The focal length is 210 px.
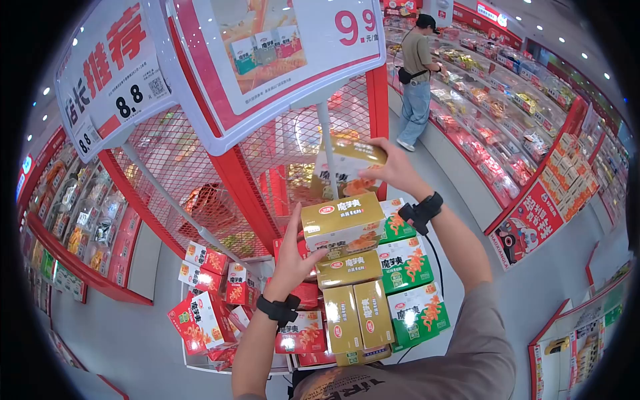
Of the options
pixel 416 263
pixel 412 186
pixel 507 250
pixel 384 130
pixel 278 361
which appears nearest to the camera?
pixel 412 186

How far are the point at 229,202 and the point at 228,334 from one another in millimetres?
406

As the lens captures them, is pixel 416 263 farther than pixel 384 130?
Yes

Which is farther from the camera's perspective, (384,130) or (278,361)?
(278,361)

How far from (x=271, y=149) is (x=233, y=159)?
86 mm

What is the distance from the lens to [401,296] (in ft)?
1.389

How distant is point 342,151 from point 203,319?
1.588ft

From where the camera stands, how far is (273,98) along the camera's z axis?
18.0cm

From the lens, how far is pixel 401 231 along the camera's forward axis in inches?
20.59

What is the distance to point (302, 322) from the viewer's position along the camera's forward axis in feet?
1.643

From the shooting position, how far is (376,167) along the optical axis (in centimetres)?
37.6

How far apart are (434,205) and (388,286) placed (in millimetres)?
228

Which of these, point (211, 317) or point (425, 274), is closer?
point (211, 317)

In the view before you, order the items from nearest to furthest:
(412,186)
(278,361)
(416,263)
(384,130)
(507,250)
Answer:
1. (412,186)
2. (384,130)
3. (416,263)
4. (278,361)
5. (507,250)

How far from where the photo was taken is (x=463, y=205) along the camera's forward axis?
156.9 centimetres

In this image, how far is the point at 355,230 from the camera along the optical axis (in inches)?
13.49

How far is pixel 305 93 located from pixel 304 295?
1.551 ft

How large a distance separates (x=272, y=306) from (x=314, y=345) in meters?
0.269

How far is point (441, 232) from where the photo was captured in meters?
0.334

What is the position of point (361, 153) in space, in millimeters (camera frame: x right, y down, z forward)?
(60, -94, 373)

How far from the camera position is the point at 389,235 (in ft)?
1.703

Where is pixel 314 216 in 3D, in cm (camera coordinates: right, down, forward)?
(-2.6, 2.1, 34.5)

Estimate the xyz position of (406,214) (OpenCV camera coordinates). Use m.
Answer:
(0.150, 0.021, 0.385)
